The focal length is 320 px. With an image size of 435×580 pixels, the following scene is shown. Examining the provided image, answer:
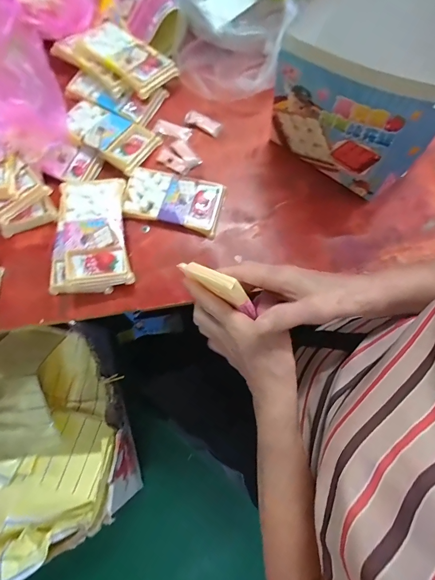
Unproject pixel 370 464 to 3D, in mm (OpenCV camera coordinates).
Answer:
(99, 113, 205)

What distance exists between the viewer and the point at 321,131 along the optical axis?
37.9cm

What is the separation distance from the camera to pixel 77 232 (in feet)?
1.239

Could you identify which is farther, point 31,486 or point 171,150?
point 31,486

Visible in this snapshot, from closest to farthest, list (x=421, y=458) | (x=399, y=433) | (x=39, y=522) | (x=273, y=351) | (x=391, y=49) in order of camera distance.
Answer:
(x=421, y=458) → (x=399, y=433) → (x=273, y=351) → (x=391, y=49) → (x=39, y=522)

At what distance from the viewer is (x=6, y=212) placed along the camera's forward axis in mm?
405

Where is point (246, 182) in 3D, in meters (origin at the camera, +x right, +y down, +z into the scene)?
(0.039, -0.148, 0.437)

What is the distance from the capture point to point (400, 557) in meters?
0.167

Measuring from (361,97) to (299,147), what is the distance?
0.109 m

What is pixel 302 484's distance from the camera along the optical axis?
286mm

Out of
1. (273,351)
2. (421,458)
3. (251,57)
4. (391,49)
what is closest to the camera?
(421,458)

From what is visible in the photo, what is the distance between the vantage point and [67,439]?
29.62 inches

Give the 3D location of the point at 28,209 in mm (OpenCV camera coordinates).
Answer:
(-248, -106, 415)

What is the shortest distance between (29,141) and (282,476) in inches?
19.77

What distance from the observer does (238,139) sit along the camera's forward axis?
1.505 ft

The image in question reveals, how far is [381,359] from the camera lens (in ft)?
0.995

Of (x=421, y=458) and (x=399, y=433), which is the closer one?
(x=421, y=458)

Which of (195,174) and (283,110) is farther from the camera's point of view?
(195,174)

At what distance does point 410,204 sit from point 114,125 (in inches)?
16.47

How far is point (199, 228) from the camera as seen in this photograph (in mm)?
415

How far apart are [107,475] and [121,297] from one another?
49.1cm

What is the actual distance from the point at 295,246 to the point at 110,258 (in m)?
0.235

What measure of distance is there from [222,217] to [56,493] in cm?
78.5
